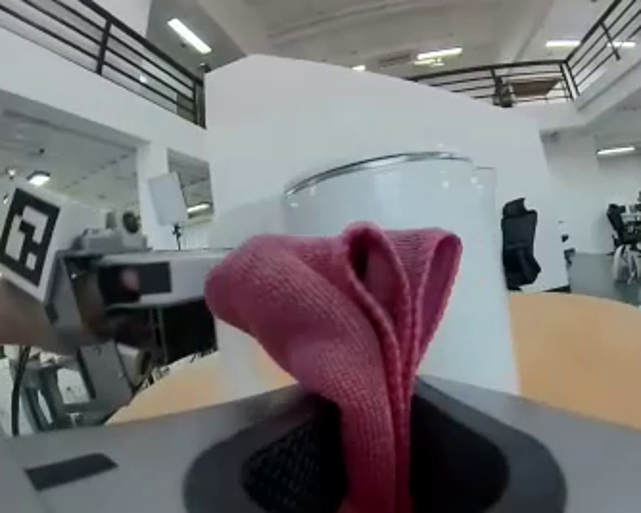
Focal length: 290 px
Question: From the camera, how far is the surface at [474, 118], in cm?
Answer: about 265.7 cm

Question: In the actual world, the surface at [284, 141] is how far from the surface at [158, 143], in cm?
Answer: about 142.2 cm

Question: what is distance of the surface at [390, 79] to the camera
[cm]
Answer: about 289.6 cm

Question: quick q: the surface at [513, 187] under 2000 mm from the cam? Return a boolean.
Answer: false

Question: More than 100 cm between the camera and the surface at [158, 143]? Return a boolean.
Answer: true

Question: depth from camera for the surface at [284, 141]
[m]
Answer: about 3.328 m

